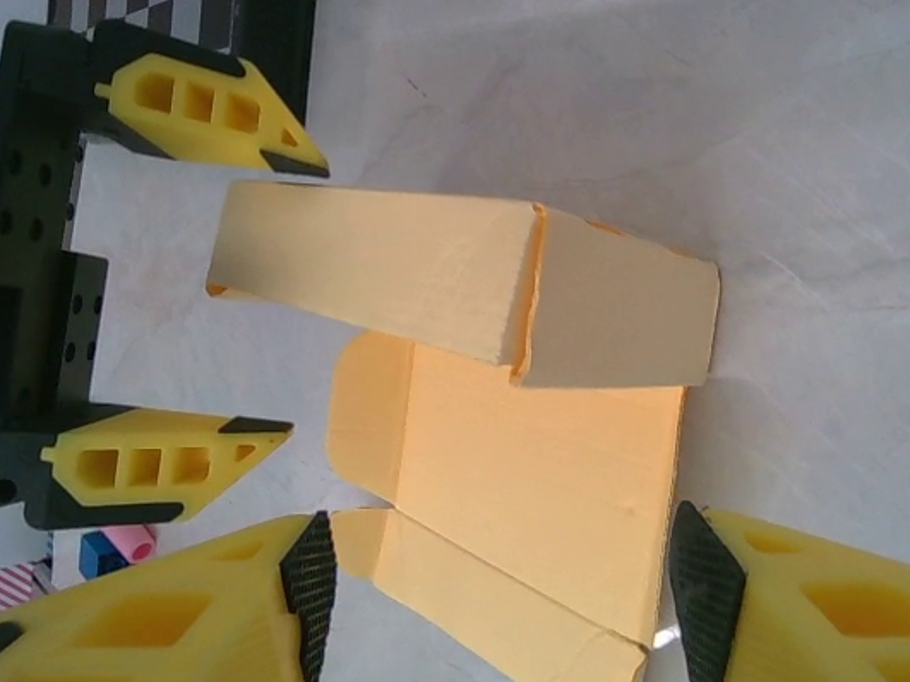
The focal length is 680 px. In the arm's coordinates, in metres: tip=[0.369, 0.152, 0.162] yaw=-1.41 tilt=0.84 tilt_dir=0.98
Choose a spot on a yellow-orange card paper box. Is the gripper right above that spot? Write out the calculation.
Yellow-orange card paper box: at (516, 465)
Where the gripper would land: (810, 431)
Gap right in the picture ~ -0.119 m
Gap up in the picture ~ -0.022 m
Picture right, in the arm's axes = (cos(yaw), sin(yaw)) = (cos(-1.41), sin(-1.41)) = (0.160, -0.987)
Picture up, in the arm's axes = (-sin(yaw), cos(yaw)) = (0.987, 0.160)
Move = gap right * picture right + gap up * picture up = -0.119 * (0.160, -0.987) + (-0.022) * (0.987, 0.160) = (-0.041, 0.114) m
Target = tip + move = (0.369, 0.152) + (-0.041, 0.114) = (0.328, 0.266) m
Distance to move = sqrt((-0.041)**2 + 0.114**2) = 0.121 m
Lined up (within 0.02 m)? 0.121 >= 0.02, so no
